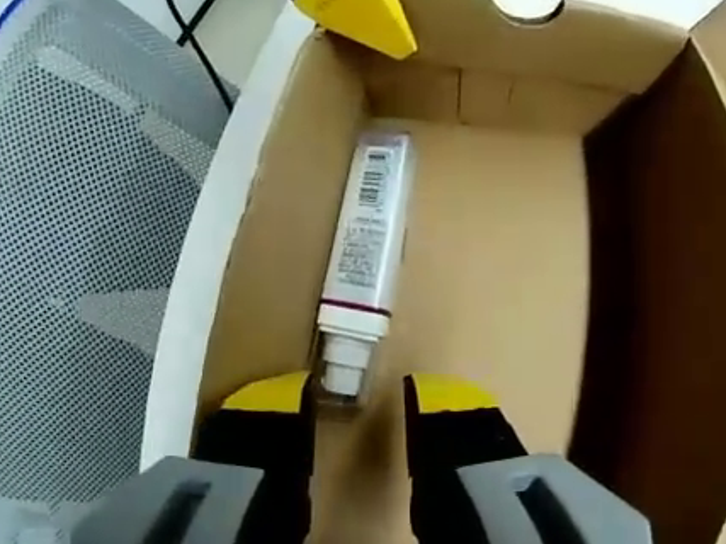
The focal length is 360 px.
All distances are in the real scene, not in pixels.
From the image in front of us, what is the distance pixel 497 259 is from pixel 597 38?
10.7 centimetres

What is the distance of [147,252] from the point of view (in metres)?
0.217

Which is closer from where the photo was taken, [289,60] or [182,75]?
[182,75]

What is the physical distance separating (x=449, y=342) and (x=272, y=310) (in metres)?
0.080

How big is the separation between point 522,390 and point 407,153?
11.7cm

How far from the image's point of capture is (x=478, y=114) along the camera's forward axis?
16.1 centimetres

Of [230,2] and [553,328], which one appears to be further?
[230,2]

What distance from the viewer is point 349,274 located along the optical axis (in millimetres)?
139

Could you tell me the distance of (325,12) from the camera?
0.094 m

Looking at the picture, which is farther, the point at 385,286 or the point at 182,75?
the point at 182,75

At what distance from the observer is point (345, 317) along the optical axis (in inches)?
5.33

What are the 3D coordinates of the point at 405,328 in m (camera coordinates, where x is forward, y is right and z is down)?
(0.156, 0.019, 0.025)

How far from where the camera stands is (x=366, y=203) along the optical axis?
0.144 metres

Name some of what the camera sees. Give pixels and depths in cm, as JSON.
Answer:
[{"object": "box", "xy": [517, 259], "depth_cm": 15.4}, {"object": "tube", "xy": [359, 262], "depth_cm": 13.9}]

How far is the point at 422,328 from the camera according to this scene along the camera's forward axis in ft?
0.510

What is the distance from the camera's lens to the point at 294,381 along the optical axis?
0.336 feet

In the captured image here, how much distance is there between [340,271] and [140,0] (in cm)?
180.7

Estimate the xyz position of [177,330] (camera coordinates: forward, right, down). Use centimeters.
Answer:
(18.1, -10.3, 3.6)
